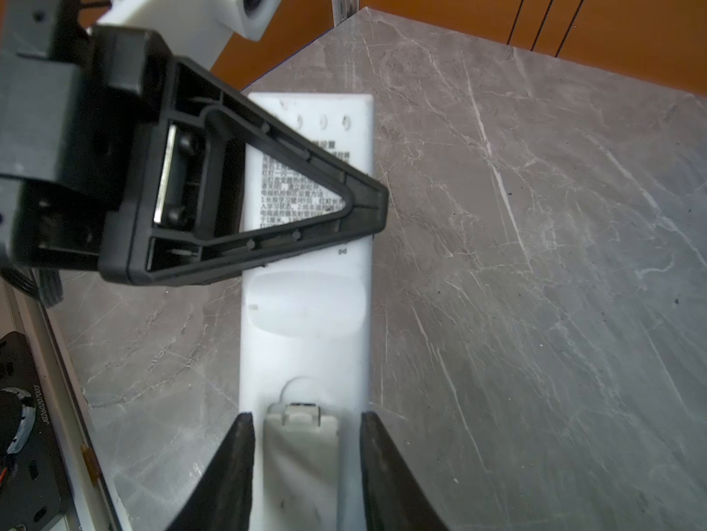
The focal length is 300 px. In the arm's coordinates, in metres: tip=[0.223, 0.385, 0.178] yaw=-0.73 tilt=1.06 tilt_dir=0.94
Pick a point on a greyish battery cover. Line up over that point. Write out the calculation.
Greyish battery cover: at (301, 441)
Going straight down, the gripper lands at: (307, 427)
Offset right in the picture ~ -0.003 m
Offset up in the picture ~ -0.004 m
Picture right, in the arm's axes = (cos(yaw), sin(yaw)) = (cos(-0.73), sin(-0.73)) = (0.745, -0.667)
Picture up, in the arm's axes = (-sin(yaw), cos(yaw)) = (0.667, 0.745)
Move = offset right * picture right + offset up * picture up = -0.003 * (0.745, -0.667) + (-0.004) * (0.667, 0.745) = (-0.005, -0.001) m
Target = tip + move = (0.223, 0.385) + (-0.005, -0.001) = (0.218, 0.384) m
Length of the move = sqrt((-0.005)**2 + (-0.001)**2) = 0.005 m
Lined up before moving (within 0.02 m)? 0.005 < 0.02, so yes
